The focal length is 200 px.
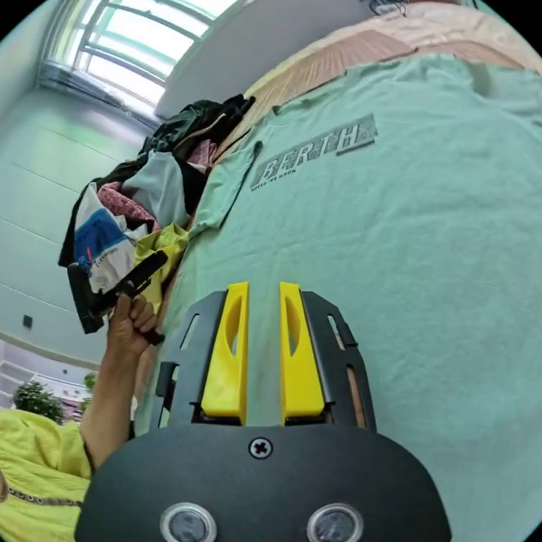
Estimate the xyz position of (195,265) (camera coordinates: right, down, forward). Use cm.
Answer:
(-14.9, -1.3, 38.3)

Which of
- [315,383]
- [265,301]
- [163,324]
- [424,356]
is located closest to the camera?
[315,383]

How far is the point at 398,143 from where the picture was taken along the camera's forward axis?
17.8cm

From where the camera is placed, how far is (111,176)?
0.619 meters

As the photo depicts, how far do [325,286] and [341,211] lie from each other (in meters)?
0.082

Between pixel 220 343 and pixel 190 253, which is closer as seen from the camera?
pixel 220 343

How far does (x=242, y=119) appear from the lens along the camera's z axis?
2.296ft

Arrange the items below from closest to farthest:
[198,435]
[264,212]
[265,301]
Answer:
1. [198,435]
2. [265,301]
3. [264,212]

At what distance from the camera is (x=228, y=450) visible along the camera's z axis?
0.039 metres

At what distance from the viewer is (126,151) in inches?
71.69

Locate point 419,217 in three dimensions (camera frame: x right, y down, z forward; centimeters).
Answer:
(12.0, -4.6, 13.8)

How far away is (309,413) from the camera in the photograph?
55mm

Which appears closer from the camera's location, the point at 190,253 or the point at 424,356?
the point at 424,356

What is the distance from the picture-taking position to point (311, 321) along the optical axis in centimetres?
9.0

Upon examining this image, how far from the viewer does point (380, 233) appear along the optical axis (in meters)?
0.158

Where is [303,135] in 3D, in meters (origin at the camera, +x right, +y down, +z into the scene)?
(0.059, -0.240, 0.318)

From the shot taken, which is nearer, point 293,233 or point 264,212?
point 293,233

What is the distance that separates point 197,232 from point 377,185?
0.365 metres

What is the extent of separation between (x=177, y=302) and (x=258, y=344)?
25.4cm

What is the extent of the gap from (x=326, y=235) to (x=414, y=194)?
0.093 metres

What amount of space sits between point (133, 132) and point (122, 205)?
2.321 m

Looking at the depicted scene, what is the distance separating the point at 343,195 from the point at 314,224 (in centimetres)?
4.6

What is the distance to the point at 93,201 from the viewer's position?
52.4cm
